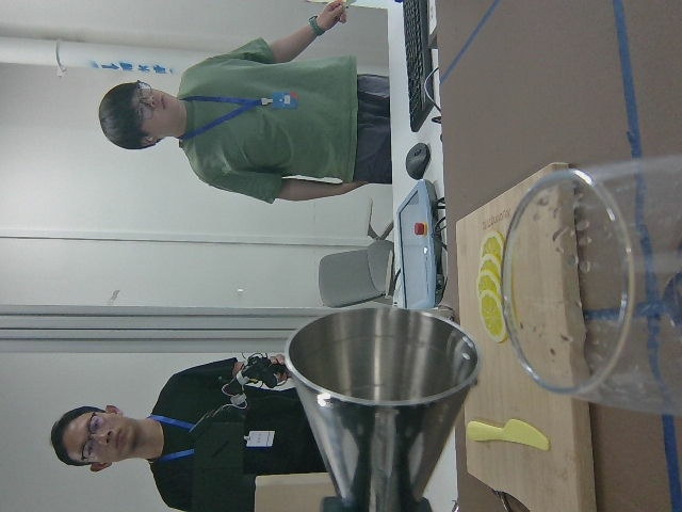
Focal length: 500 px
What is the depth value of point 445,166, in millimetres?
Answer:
Estimated at 772 mm.
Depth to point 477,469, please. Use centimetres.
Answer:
Roughly 60.1 cm from the viewpoint.
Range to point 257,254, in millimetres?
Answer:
Close to 2631 mm.
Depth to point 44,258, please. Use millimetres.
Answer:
2450 mm.
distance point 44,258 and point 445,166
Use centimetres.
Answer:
Just about 234.7 cm.
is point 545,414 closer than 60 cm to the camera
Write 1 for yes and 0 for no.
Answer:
1
